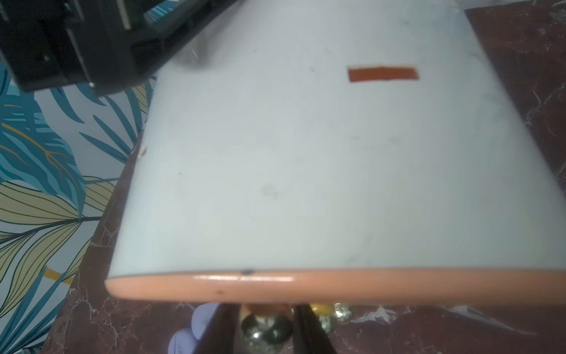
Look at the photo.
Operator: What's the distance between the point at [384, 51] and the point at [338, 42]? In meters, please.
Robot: 0.018
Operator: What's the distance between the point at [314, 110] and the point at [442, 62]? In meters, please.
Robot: 0.055
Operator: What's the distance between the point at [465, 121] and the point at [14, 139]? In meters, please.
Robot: 0.653
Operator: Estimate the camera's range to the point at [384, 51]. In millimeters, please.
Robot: 100
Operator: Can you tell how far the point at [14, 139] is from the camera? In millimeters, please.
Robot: 415
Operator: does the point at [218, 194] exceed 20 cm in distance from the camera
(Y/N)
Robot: N
